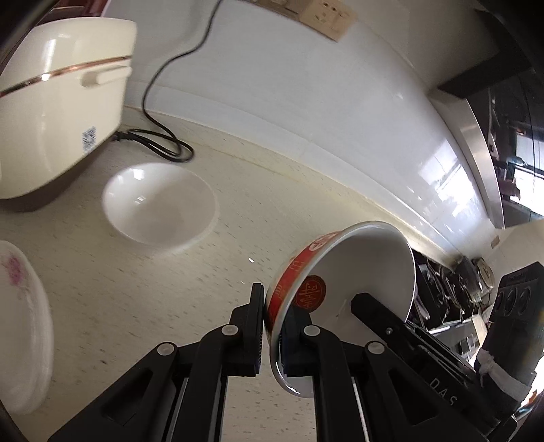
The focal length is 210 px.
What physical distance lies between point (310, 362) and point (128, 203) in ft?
0.705

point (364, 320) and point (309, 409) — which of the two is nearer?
point (364, 320)

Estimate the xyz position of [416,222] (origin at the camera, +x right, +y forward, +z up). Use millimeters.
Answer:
(524, 613, 40)

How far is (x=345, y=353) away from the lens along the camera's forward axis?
6.5 centimetres

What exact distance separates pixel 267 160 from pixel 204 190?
0.240 m

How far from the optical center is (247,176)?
378mm

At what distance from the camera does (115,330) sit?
0.128 metres

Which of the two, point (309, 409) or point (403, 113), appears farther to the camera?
point (403, 113)

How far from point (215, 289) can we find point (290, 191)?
0.890 feet

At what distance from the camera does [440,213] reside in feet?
1.929

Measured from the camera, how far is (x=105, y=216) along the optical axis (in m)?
0.188

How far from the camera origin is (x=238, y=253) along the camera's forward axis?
0.251 m

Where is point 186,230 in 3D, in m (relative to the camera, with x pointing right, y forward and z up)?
(-0.094, 0.229, 0.004)

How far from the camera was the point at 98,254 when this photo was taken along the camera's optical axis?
0.526ft

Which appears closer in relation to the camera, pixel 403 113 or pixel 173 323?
pixel 173 323

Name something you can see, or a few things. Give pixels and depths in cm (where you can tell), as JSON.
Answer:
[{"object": "plain white bowl", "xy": [159, 204]}, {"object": "red seal", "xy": [310, 293], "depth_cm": 13.9}, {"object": "cream rice cooker", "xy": [61, 102]}, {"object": "speckled counter", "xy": [136, 299], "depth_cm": 15.7}, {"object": "flowered plate", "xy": [20, 323]}]

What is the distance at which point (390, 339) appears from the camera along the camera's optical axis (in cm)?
10.5

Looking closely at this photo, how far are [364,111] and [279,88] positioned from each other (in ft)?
0.604
